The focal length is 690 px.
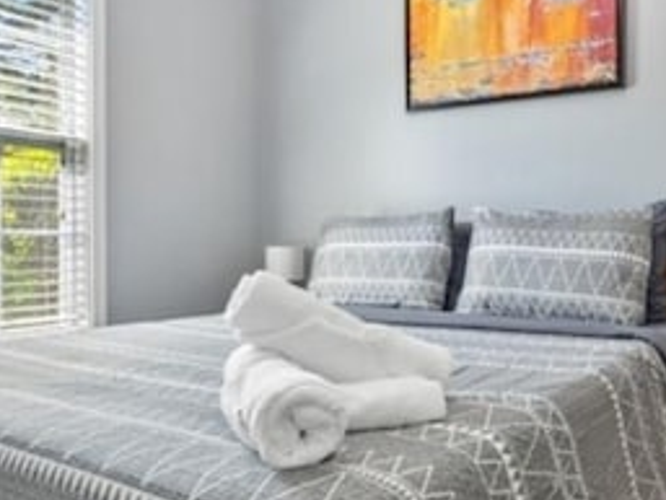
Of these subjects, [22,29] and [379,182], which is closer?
[22,29]

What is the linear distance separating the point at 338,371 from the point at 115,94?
2215mm

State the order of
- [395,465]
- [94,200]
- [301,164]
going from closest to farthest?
[395,465] → [94,200] → [301,164]

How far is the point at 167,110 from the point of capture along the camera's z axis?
3.23m

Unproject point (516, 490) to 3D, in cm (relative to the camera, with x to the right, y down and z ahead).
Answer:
(28, 36, 102)

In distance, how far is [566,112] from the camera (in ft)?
8.96

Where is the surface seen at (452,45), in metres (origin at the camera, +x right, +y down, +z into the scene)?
(0.53, -0.90, 2.98)

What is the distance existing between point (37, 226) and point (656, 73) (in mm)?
2454

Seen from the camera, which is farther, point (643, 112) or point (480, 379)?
point (643, 112)

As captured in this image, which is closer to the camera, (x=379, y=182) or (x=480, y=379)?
(x=480, y=379)

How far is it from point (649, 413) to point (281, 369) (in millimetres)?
1084

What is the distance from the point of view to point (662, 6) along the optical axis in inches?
99.1

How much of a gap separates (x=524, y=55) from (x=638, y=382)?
1.59 m

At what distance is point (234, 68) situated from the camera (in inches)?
141

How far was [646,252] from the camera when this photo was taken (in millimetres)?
2255

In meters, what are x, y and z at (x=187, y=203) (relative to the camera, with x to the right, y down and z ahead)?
(-0.68, -0.23, 3.34)

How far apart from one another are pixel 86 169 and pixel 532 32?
192cm

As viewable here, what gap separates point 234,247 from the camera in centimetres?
359

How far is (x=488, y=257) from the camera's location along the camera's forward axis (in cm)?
246

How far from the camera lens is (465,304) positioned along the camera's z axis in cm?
245

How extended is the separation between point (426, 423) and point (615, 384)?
64cm

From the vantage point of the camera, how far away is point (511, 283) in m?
2.37

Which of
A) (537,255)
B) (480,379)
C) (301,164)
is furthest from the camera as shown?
(301,164)
